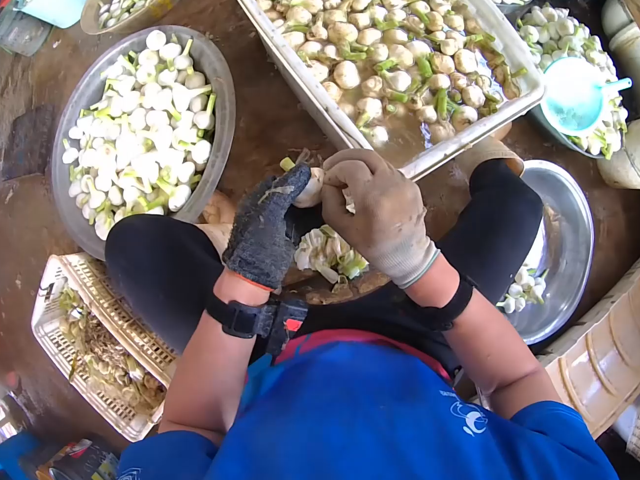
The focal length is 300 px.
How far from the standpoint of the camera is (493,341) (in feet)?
0.89

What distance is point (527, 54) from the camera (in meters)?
0.46

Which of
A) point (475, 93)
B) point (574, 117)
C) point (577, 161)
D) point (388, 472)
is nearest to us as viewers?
point (388, 472)

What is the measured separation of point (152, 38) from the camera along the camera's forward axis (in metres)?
0.60

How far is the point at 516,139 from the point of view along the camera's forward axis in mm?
843

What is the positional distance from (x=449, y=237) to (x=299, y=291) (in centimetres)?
47.5

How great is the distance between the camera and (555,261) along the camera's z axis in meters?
0.85

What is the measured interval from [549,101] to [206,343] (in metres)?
0.96

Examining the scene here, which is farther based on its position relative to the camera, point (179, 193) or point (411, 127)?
point (179, 193)

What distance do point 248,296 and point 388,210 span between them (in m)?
0.16

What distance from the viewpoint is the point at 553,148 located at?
843 mm

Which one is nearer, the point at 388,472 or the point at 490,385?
the point at 388,472

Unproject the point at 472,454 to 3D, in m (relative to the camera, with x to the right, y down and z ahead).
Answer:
(0.110, 0.159, 0.158)

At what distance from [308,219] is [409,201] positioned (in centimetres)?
12.7

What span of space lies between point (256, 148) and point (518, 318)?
104.9 cm

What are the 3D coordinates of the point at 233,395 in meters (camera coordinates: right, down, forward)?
(-0.097, 0.169, 0.289)

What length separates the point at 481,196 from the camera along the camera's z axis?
495 millimetres

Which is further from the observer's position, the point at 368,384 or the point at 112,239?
the point at 112,239

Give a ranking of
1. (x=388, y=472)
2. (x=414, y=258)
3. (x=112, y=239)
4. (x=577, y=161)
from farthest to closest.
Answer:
(x=577, y=161) > (x=112, y=239) > (x=414, y=258) > (x=388, y=472)

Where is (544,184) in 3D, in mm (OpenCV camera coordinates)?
(736, -187, 776)

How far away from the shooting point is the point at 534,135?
823 millimetres

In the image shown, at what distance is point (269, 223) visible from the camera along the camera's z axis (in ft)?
0.90

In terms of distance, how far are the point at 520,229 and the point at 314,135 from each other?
0.61 meters
